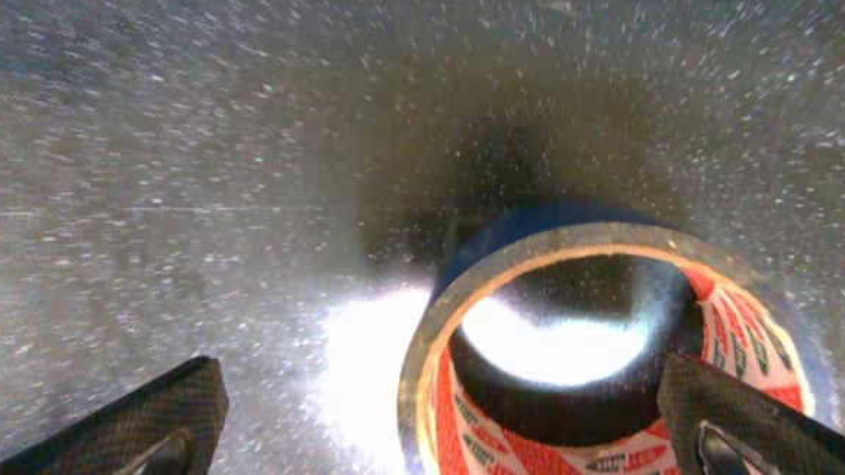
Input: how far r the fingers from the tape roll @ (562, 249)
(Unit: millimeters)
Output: ~34 mm.
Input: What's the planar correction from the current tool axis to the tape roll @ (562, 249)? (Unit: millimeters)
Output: Right by 23 mm; up by 25 mm.
